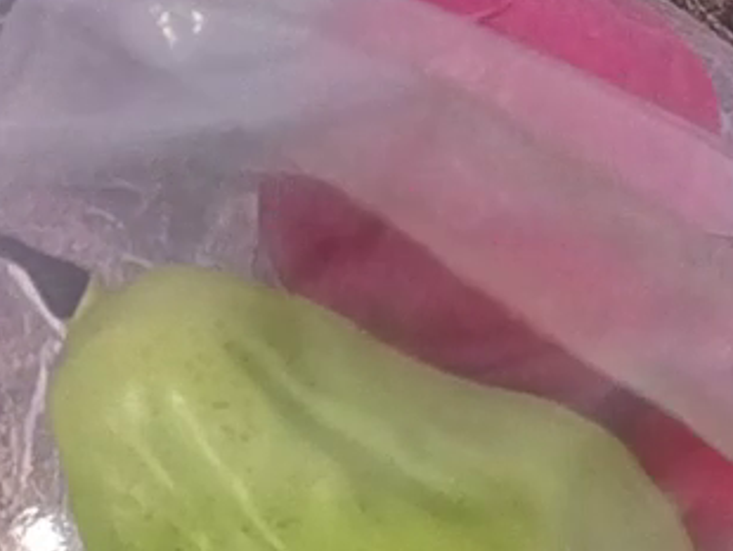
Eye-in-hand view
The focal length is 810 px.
How far back from the lens is the surface at column 504, row 545? No need to be exact. Answer: 0.07 m
What distance separates the surface at column 471, row 457 from the camera? No need to be exact. Answer: 0.08 m
From where this photo was taken, how far away is the surface at column 86, row 214? No need to be exact. Answer: 0.21 m
Length of the straight line joining the surface at column 504, row 545 and the surface at column 471, row 457? No need to be exact. Answer: 0.01 m
Estimate the distance that separates the surface at column 86, row 214 and the surface at column 393, row 476. No need to be exact. Answer: 0.16 m
Compute the depth of the surface at column 393, row 476 in camera coordinates. No need to be exact. Answer: 0.07 m
